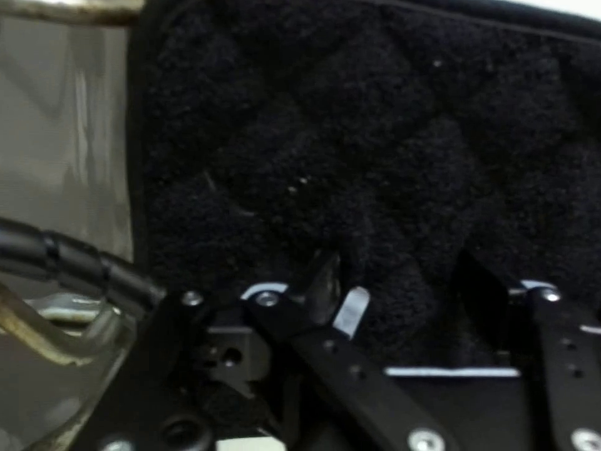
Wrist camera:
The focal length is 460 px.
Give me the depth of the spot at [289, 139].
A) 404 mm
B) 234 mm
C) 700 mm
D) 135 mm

D)

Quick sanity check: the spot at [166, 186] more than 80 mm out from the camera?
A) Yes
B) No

A)

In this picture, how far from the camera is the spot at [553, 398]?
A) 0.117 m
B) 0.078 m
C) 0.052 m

B)

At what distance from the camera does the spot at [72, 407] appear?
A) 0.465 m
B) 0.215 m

B)

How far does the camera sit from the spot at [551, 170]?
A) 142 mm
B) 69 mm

A)

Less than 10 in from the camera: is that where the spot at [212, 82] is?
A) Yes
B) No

A)

